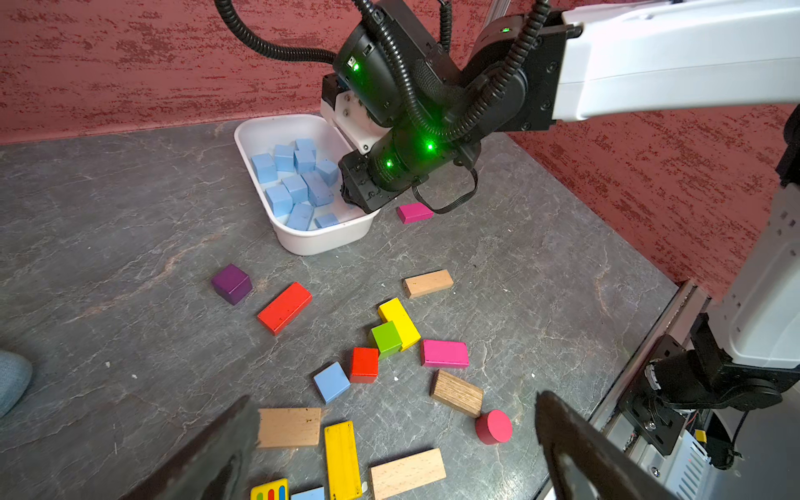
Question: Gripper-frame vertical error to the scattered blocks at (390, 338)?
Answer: down 0.155 m

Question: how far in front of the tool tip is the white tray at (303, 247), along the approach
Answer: 0.278 m

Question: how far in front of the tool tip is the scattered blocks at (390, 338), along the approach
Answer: 0.193 m

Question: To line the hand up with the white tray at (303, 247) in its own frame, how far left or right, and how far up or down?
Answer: left 0.126 m, down 0.083 m

